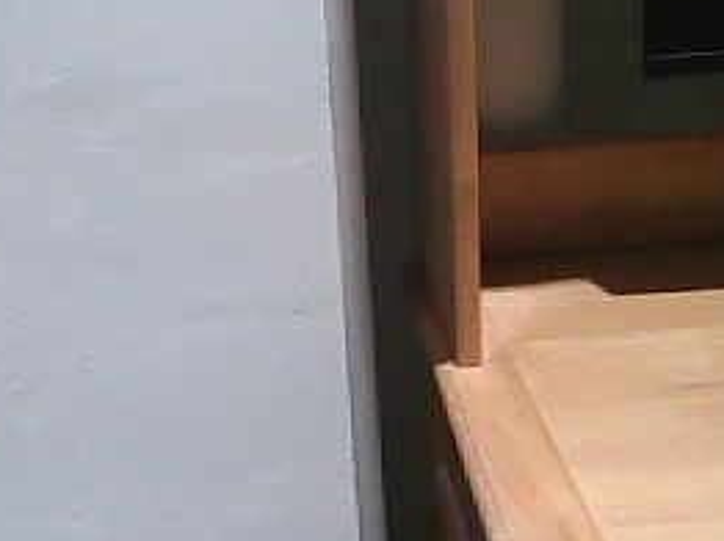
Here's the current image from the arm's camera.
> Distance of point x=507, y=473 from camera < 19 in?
no
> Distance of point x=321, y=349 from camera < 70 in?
yes
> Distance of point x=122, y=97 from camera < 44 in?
yes
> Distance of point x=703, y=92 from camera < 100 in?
yes
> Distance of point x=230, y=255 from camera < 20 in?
no
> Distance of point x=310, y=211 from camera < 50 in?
yes
